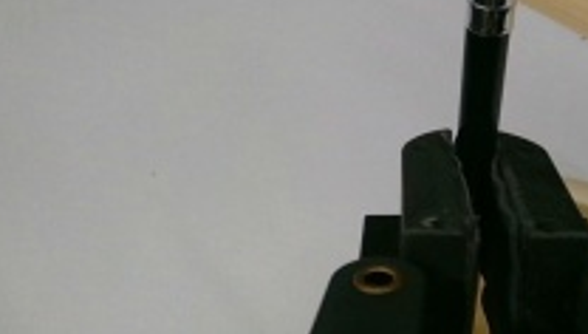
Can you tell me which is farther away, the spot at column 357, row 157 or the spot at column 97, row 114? the spot at column 97, row 114
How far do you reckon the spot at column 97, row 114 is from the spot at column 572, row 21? about 27.5 cm
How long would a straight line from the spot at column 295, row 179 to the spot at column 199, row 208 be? about 4.8 cm
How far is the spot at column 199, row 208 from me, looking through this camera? about 30.9 cm
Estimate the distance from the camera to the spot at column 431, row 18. about 33.1 cm
